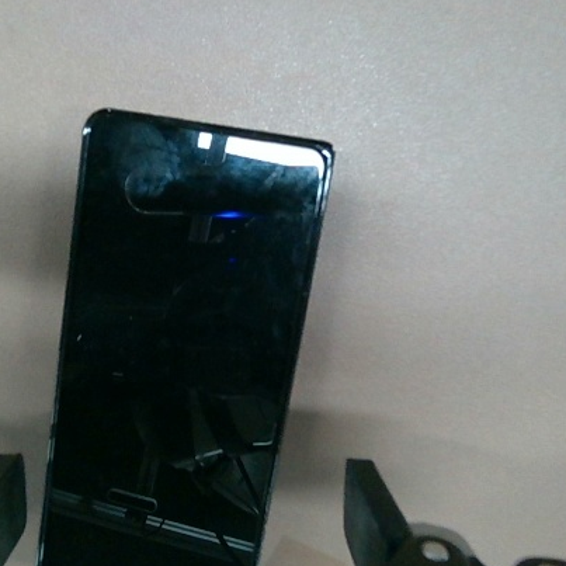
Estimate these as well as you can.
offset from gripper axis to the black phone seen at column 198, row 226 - 0cm to the right, then 7cm up
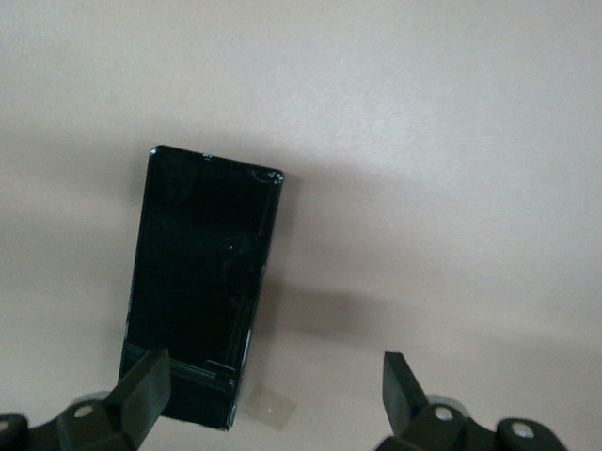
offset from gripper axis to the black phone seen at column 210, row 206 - 4cm to the left, then 7cm up
